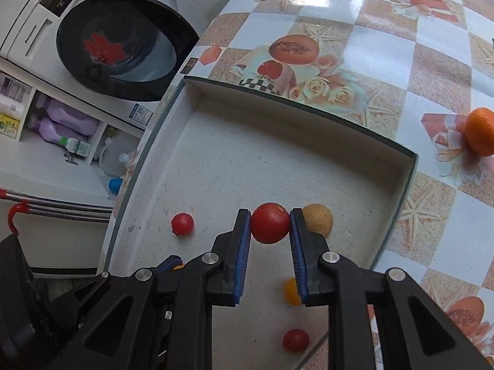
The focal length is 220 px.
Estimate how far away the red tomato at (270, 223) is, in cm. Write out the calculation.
Real span ≈ 2.3 cm
Opposite edges: (270, 202), (270, 244)
Apparent span = 244 − 202 = 42 px
Depth = focal length × real span / apparent span = 220 × 2.3 / 42 = 12.0 cm
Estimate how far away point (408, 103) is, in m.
0.152
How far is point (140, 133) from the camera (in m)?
0.889
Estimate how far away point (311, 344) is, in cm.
12.4
